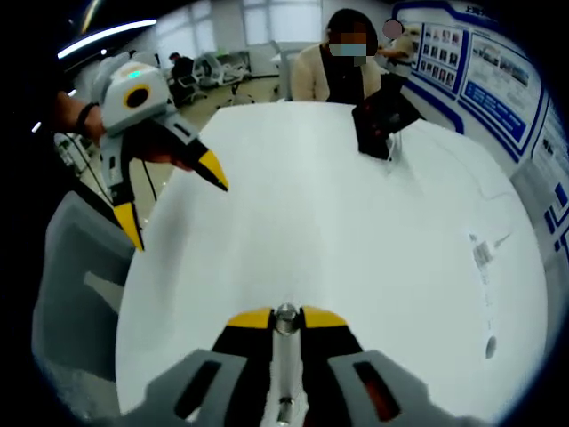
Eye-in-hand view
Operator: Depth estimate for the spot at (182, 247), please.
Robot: 23.2 cm
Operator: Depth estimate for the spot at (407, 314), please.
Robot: 16.9 cm
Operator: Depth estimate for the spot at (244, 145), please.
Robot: 36.0 cm
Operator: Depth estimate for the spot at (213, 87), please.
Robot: 308.7 cm
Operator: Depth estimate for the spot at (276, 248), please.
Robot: 22.9 cm
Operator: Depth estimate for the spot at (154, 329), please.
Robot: 16.4 cm
